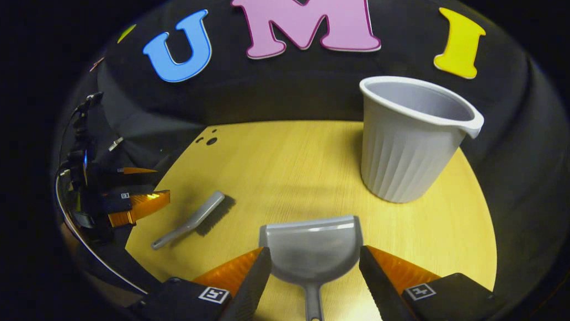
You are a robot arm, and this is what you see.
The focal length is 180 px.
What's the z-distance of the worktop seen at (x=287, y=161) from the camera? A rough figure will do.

The depth at the worktop seen at (x=287, y=161) is 51 cm.

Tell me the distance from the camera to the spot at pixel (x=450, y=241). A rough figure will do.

Along the camera's viewing axis, the spot at pixel (x=450, y=241) is 21 cm out.

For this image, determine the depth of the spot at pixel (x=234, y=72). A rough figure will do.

The spot at pixel (x=234, y=72) is at a depth of 47 cm.

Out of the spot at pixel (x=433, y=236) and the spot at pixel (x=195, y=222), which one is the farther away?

As for the spot at pixel (x=433, y=236) and the spot at pixel (x=195, y=222), the farther away is the spot at pixel (x=195, y=222).

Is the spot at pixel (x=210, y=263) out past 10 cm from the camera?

yes

